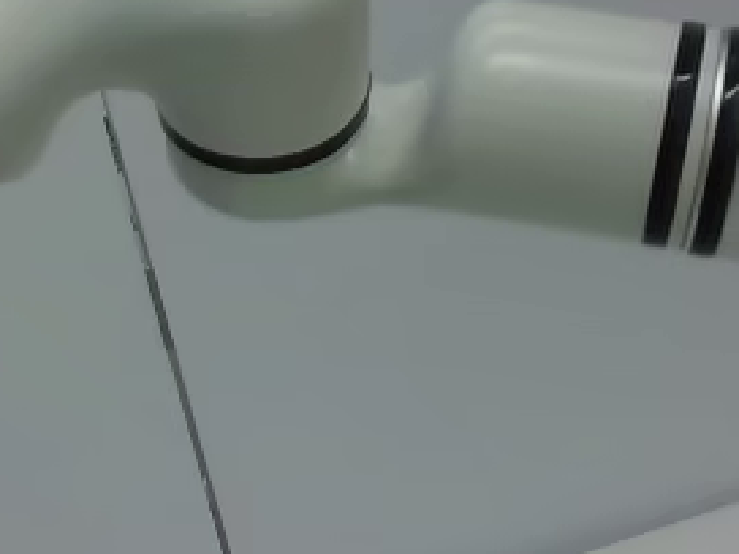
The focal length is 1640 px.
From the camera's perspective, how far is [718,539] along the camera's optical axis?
2.818 feet

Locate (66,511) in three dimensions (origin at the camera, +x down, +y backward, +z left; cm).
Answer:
(12.1, -84.6, 15.6)

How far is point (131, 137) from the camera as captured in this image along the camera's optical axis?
84.7 centimetres

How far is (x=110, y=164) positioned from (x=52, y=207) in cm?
3.7

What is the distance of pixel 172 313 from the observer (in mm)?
855

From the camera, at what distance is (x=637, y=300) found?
3.003 ft

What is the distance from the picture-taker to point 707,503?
3.037ft

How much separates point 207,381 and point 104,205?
107mm

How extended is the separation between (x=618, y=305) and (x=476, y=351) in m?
0.085

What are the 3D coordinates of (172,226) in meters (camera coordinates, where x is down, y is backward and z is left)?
(-0.026, -0.852, 0.103)

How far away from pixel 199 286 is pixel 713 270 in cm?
28.9

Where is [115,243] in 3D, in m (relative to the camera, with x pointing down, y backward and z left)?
(-0.018, -0.850, 0.132)

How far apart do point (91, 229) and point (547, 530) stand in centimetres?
29.6

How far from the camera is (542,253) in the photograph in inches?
35.50

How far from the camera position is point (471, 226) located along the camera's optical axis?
2.925 feet

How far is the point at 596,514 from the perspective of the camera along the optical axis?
90.9 centimetres

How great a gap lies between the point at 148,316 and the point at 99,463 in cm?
8.0

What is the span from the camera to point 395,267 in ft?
2.892
